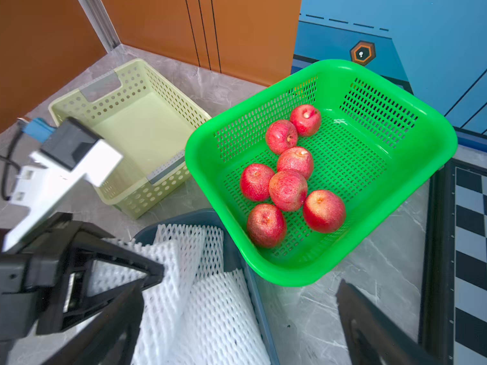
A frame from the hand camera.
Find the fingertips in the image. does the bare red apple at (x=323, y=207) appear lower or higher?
higher
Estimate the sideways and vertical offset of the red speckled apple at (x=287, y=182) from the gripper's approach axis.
6.5 cm right, then 6.6 cm down
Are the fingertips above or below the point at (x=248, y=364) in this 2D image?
above
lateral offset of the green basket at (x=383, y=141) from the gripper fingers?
27.6 cm right
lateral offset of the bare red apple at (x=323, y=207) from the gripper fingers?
11.6 cm right
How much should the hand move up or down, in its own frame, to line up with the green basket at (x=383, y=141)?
5.0 cm down
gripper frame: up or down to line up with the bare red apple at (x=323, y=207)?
down
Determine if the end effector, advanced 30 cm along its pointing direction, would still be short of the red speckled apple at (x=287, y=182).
no
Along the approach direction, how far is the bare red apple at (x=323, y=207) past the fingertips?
19.6 cm
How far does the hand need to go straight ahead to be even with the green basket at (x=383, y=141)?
34.3 cm
